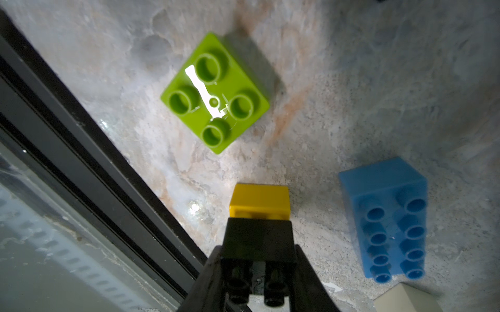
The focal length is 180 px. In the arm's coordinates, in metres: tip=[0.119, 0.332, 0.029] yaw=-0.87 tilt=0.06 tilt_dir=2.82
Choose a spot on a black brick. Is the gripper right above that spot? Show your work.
Black brick: pixel (258, 243)
Going straight down, the gripper lands at: (255, 254)
Gap right in the image ≈ 0.001 m
Gap up in the image ≈ 0.021 m
Image right, in the arm's axes = (cos(yaw), sin(yaw)) = (cos(-0.87), sin(-0.87)) = (0.645, -0.764)
Image up, in the arm's axes = (-sin(yaw), cos(yaw)) = (0.764, 0.645)
Move = gap right × image right + gap up × image up = 0.001 × (0.645, -0.764) + 0.021 × (0.764, 0.645) = (0.017, 0.013) m
Target = tip + move = (0.119, 0.332) + (0.017, 0.013) = (0.136, 0.345) m
Distance to move = √(0.017² + 0.013²) = 0.021 m
Lined up (within 0.02 m)? 0.021 ≥ 0.02, so no
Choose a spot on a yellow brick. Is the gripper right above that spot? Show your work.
Yellow brick: pixel (259, 201)
Going straight down, the gripper lands at: (255, 254)
Gap right in the image ≈ 0.001 m
Gap up in the image ≈ 0.025 m
Image right, in the arm's axes = (cos(yaw), sin(yaw)) = (cos(-0.87), sin(-0.87)) = (0.645, -0.764)
Image up, in the arm's axes = (-sin(yaw), cos(yaw)) = (0.764, 0.645)
Move = gap right × image right + gap up × image up = 0.001 × (0.645, -0.764) + 0.025 × (0.764, 0.645) = (0.020, 0.015) m
Target = tip + move = (0.119, 0.332) + (0.020, 0.015) = (0.139, 0.347) m
Distance to move = √(0.020² + 0.015²) = 0.025 m
Lined up (within 0.02 m)? 0.025 ≥ 0.02, so no
